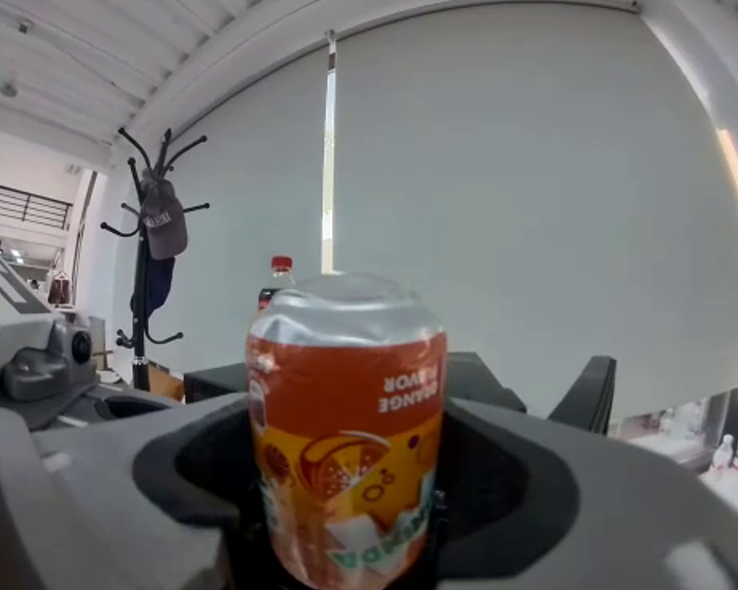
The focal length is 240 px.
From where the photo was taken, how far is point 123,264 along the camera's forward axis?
1317 millimetres

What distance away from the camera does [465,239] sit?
0.696 meters

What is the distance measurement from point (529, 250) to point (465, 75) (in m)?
0.716

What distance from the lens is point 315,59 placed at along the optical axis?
0.943m

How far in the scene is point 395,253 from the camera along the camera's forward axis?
30.18 inches

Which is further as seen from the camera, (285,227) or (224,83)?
(224,83)

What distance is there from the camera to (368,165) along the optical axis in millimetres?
813

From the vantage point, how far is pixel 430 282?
0.726 m

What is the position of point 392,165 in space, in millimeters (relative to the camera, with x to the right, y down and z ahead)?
(88, -456, 782)

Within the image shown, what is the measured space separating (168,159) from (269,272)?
1.661m

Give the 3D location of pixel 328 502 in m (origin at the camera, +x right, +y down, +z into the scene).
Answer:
(-0.010, 0.055, 0.052)

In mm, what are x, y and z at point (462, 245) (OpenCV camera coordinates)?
(284, -147, 698)

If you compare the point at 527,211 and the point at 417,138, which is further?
the point at 417,138

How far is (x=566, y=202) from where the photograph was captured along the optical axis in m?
0.594

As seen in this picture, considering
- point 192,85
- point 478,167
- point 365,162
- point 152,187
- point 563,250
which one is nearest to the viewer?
point 152,187

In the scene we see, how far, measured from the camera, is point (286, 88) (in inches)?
38.96

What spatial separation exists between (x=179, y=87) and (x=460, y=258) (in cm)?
215.4

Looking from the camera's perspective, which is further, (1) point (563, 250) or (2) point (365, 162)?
(2) point (365, 162)

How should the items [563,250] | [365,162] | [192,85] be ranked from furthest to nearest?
1. [192,85]
2. [365,162]
3. [563,250]

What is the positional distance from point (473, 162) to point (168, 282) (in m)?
1.065

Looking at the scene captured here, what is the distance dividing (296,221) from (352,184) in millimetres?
267

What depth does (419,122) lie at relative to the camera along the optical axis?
2.468ft

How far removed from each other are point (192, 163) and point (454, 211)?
65.10 inches
